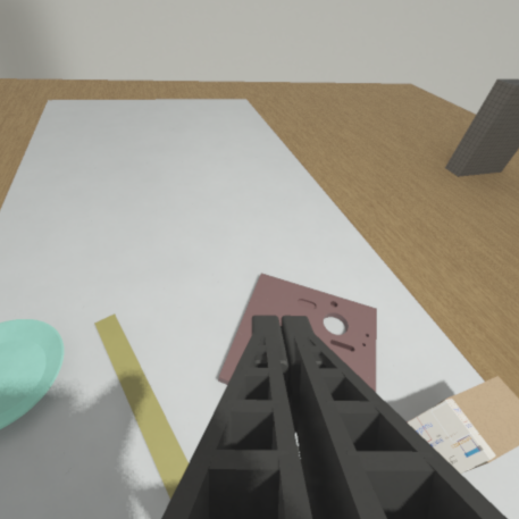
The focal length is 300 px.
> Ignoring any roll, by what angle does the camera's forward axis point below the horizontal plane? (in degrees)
Roughly 46 degrees.
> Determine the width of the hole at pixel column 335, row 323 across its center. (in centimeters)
Roughly 3 cm.
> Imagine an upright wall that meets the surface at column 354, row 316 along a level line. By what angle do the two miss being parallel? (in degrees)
Roughly 90 degrees.
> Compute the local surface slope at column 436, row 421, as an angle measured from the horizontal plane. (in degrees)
Roughly 56 degrees.
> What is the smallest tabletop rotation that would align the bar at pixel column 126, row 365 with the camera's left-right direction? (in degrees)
Roughly 52 degrees.
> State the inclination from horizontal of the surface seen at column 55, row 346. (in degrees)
Roughly 30 degrees.
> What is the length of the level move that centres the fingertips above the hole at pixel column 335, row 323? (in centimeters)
Roughly 22 cm.
